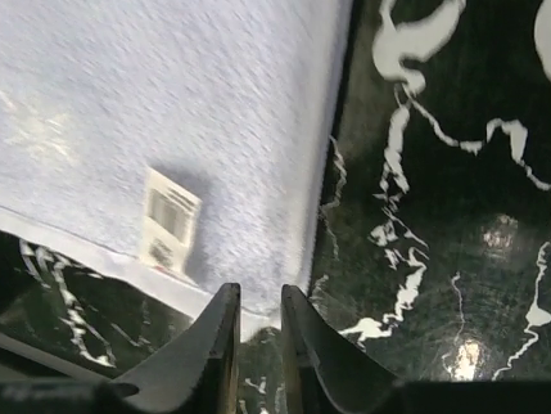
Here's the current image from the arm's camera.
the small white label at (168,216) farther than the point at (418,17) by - 7 cm
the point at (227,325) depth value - 11 cm
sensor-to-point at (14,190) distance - 24 cm
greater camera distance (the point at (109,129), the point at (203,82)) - the point at (109,129)
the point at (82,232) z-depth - 23 cm
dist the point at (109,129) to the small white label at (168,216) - 4 cm
